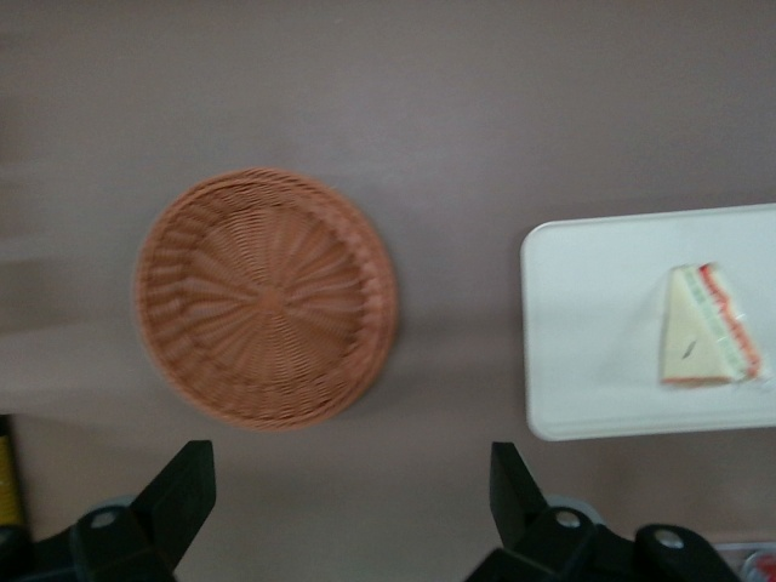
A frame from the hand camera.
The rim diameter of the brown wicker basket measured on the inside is 274 mm.
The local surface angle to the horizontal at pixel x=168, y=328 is 55°.
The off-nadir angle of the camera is 8°.
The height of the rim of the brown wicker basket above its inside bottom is 45 mm.
